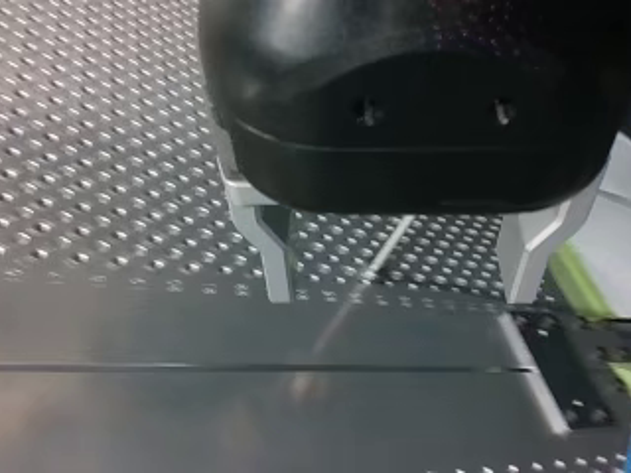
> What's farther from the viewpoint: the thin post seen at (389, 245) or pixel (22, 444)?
thin post seen at (389, 245)
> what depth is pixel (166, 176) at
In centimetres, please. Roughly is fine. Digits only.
41
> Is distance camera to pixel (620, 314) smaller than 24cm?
no
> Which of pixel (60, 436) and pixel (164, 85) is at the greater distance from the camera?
pixel (164, 85)
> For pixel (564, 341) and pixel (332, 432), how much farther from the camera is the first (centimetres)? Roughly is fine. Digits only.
13
